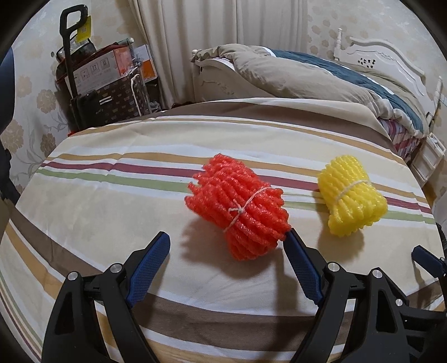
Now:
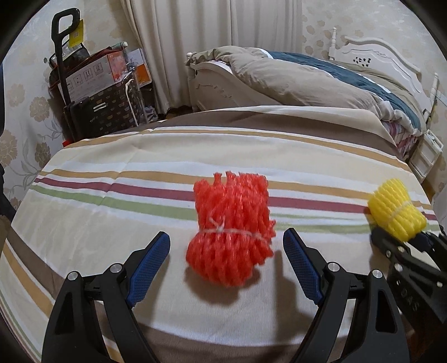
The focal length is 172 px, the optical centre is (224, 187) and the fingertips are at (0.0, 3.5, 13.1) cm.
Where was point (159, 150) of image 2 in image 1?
[159, 136]
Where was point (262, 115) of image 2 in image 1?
[255, 106]
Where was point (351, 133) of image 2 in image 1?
[342, 124]
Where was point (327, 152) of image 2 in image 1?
[316, 140]
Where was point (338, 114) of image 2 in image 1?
[329, 107]
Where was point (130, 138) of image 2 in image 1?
[132, 125]
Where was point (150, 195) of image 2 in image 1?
[149, 172]
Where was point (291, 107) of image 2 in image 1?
[283, 99]
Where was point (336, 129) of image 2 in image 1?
[327, 120]
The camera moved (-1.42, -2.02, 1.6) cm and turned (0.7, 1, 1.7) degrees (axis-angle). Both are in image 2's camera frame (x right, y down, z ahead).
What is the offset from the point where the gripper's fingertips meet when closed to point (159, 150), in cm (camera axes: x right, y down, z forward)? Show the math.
Same point in image 1: (159, 136)
Lens distortion: too large to triangulate
Depth ~ 21.0 cm
Right of the camera ~ -8.5 cm
Down from the camera ~ -4.9 cm
From the fingertips = (right, down, depth) - fingertips = (-8.5, -4.9, 21.0) - (0.0, 3.5, 13.1) = (-8.5, -8.4, 7.9) cm
Between the fingers? no
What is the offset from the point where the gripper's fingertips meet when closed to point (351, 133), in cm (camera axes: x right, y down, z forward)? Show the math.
Same point in image 1: (342, 124)
Lens distortion: too large to triangulate
Depth ~ 21.4 cm
Right of the camera ~ 20.7 cm
Down from the camera ~ -8.9 cm
From the fingertips = (right, down, depth) - fingertips = (20.7, -8.9, 21.4) - (0.0, 3.5, 13.1) = (20.7, -12.4, 8.3) cm
Between the fingers? no
